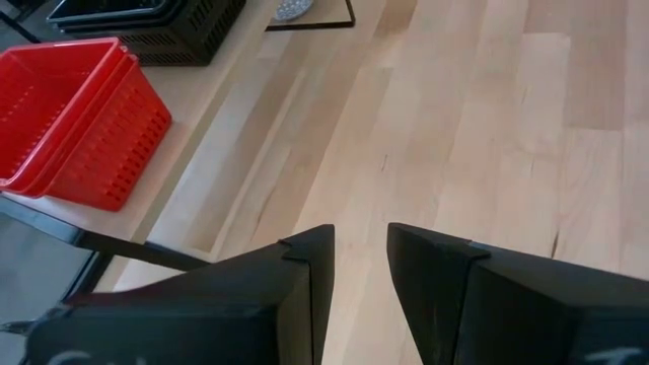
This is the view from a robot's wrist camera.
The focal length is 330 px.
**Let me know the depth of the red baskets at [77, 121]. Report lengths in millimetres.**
About 190 millimetres from the camera.

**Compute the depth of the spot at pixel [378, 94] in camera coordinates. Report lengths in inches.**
16.3 inches, roughly.

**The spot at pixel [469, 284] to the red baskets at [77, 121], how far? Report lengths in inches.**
I get 8.8 inches.

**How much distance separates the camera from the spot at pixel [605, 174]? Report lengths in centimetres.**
Its depth is about 28.8 centimetres.

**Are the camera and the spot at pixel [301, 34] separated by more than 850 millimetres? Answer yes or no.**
No

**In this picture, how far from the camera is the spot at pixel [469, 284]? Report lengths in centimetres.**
It's 6.1 centimetres away.

